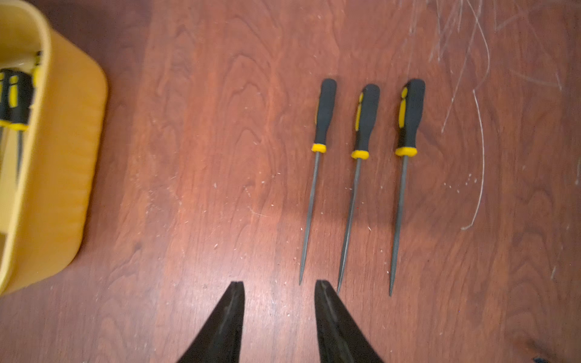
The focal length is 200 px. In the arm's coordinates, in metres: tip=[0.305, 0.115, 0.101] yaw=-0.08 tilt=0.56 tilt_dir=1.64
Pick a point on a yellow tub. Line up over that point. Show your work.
Yellow tub: pixel (43, 203)
Spot straight below the gripper: (291, 246)
Gap right in the picture ≈ -0.209 m
Gap up in the picture ≈ 0.036 m
Picture right, in the arm's axes = (cos(yaw), sin(yaw)) = (cos(-0.08), sin(-0.08)) = (0.997, -0.080)
Picture up, in the arm's axes = (-sin(yaw), cos(yaw)) = (0.080, 0.997)
Move = gap right × picture right + gap up × picture up = -0.209 × (0.997, -0.080) + 0.036 × (0.080, 0.997) = (-0.205, 0.053) m
Goal = tip + move = (0.305, 0.115) + (-0.205, 0.053) = (0.100, 0.168) m
Distance to move = √((-0.205)² + 0.053²) = 0.212 m
Lined up before the move (within 0.02 m)? 0.212 ≥ 0.02, so no
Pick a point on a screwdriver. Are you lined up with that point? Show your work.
Screwdriver: pixel (366, 115)
Spot straight below the gripper: (291, 246)
Gap right in the picture ≈ 0.065 m
Gap up in the picture ≈ 0.110 m
Picture right, in the arm's axes = (cos(yaw), sin(yaw)) = (cos(-0.08), sin(-0.08)) = (0.997, -0.080)
Picture up, in the arm's axes = (-sin(yaw), cos(yaw)) = (0.080, 0.997)
Move = gap right × picture right + gap up × picture up = 0.065 × (0.997, -0.080) + 0.110 × (0.080, 0.997) = (0.074, 0.104) m
Goal = tip + move = (0.305, 0.115) + (0.074, 0.104) = (0.379, 0.219) m
Distance to move = √(0.074² + 0.104²) = 0.128 m
Lined up (within 0.02 m)? 0.128 ≥ 0.02, so no
